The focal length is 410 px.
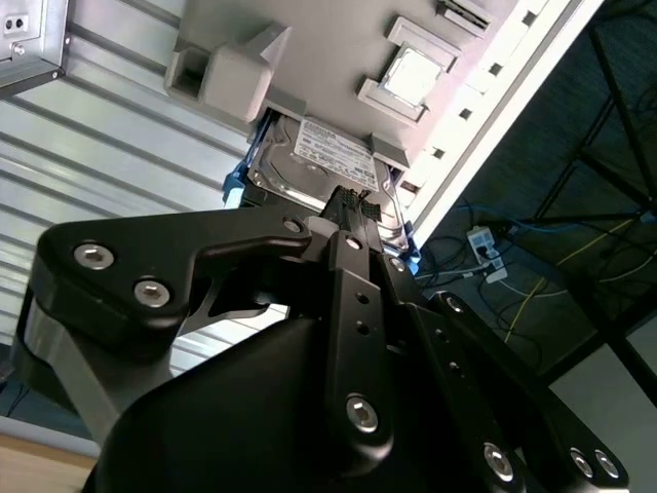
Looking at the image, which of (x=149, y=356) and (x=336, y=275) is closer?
(x=149, y=356)

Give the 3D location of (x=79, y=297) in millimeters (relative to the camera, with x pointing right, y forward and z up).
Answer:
(-40, 66, -9)

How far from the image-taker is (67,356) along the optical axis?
70 mm

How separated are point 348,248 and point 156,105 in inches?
11.57

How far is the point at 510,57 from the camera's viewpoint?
0.32 m

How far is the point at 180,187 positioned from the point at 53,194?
0.13 metres

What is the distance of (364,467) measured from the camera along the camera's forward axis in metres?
0.06

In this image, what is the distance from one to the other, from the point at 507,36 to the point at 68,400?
352 mm

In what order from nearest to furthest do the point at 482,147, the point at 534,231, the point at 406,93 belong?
the point at 406,93 → the point at 482,147 → the point at 534,231

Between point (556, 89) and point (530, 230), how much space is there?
1.406 feet

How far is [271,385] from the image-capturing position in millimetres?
71

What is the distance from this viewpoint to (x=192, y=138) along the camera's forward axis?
14.09 inches

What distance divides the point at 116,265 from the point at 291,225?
52mm

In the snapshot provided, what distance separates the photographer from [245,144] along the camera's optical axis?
1.181ft

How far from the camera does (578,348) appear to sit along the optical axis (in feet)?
5.21

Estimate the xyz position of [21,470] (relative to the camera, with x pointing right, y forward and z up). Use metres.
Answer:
(-0.646, 0.851, -0.478)

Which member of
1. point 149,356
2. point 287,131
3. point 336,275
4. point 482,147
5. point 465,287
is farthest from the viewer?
point 465,287

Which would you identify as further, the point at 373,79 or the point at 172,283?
the point at 373,79

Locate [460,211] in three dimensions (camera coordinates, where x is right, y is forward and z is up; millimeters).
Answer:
(422, 1282, 106)

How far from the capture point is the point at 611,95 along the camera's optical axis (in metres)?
1.05

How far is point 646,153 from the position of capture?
1163mm

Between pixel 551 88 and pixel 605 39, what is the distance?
15.4cm

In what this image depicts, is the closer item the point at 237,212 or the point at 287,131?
the point at 237,212
